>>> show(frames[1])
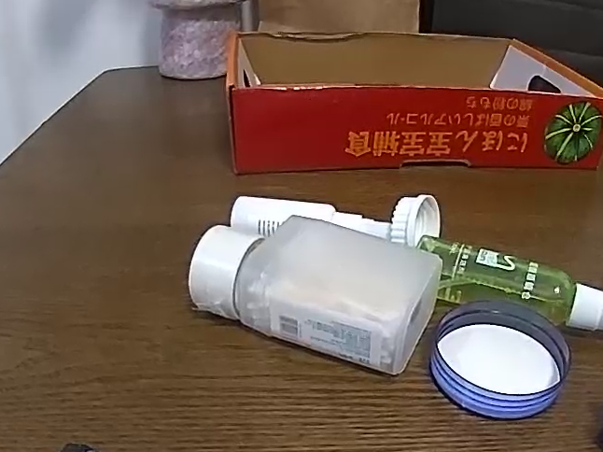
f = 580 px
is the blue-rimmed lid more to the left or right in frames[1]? Right.
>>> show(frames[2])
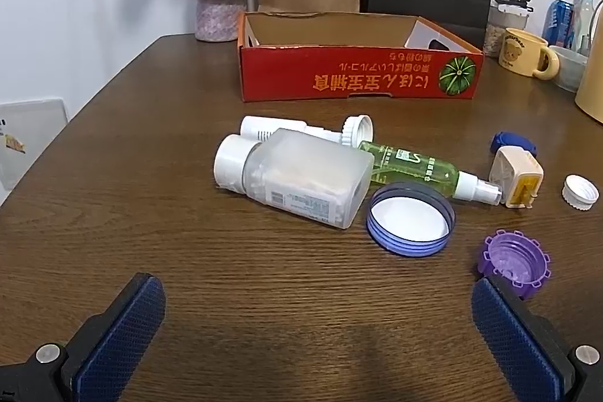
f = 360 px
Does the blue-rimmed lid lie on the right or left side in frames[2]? Right.
